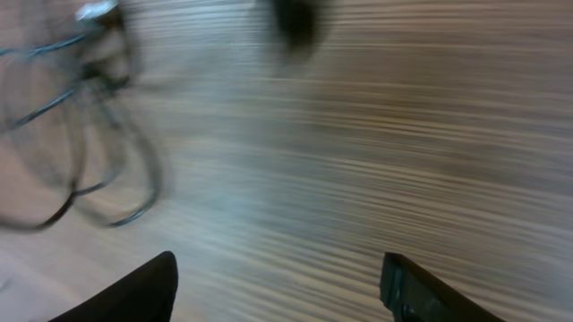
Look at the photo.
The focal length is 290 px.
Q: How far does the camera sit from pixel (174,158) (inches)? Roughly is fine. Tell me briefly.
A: Approximately 7 inches.
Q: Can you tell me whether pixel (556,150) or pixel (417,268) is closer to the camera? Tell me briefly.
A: Closer: pixel (417,268)
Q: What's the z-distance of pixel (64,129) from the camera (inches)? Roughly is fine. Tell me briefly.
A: Its depth is about 8 inches.
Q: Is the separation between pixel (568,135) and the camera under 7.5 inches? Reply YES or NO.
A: YES
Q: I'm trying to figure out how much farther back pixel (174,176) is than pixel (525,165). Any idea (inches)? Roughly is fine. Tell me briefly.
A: My estimate is 3 inches.
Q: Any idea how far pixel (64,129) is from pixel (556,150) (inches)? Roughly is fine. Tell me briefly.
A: Roughly 11 inches.
